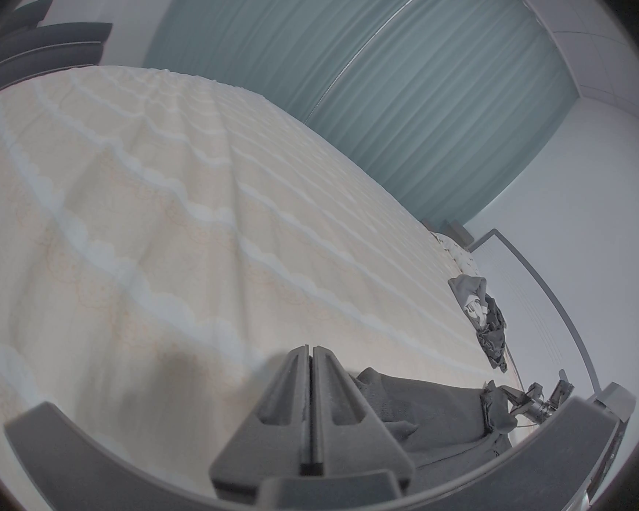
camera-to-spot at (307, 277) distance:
16.7 centimeters
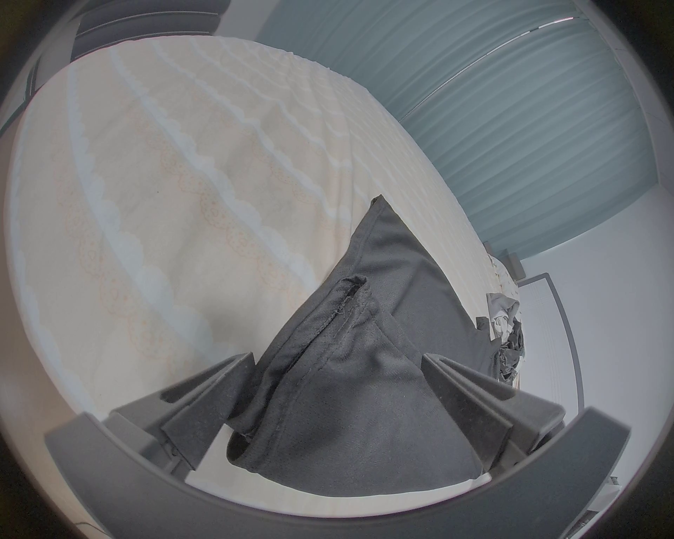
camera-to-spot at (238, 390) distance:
7.2 centimeters
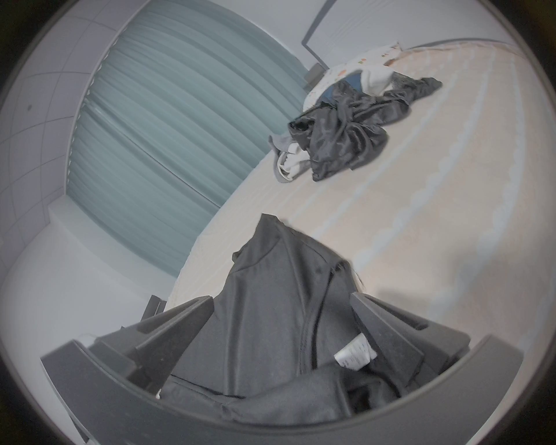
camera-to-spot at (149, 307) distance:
153.9 centimeters
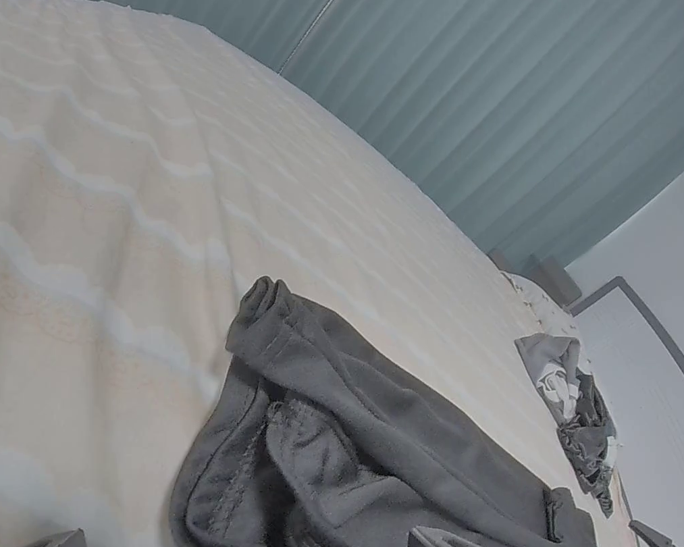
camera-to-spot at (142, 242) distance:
16.7 centimeters
